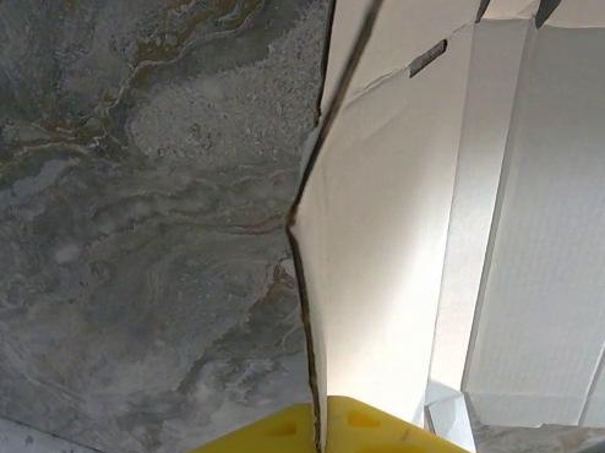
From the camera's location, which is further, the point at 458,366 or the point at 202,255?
the point at 202,255

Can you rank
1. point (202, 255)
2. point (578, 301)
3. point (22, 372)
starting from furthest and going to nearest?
1. point (22, 372)
2. point (202, 255)
3. point (578, 301)

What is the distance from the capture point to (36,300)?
421 mm

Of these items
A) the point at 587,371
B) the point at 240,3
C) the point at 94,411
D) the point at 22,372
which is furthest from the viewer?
the point at 94,411

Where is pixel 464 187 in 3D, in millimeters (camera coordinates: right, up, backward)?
(72, 17, -210)

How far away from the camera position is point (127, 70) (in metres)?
0.24

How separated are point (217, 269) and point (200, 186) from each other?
0.07 metres

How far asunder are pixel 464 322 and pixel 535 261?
1.92 inches

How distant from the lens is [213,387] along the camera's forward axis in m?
0.46

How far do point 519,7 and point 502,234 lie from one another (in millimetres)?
98

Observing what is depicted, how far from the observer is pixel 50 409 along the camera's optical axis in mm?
598

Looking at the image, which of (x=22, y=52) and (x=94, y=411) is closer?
(x=22, y=52)

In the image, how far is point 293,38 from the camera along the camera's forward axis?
21.4cm

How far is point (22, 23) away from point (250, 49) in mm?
117

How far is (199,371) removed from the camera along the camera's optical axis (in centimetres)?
44.4

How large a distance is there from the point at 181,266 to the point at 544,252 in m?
0.23

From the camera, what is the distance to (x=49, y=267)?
380 millimetres

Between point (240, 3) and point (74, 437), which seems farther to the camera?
point (74, 437)

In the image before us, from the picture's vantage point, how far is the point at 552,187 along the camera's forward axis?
20.8cm

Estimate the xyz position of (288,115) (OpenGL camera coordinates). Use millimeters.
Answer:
(-7, 55, -241)

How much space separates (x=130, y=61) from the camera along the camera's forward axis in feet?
0.79

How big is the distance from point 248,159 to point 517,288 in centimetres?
15.7

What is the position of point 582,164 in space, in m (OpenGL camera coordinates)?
(0.120, 0.026, -0.201)
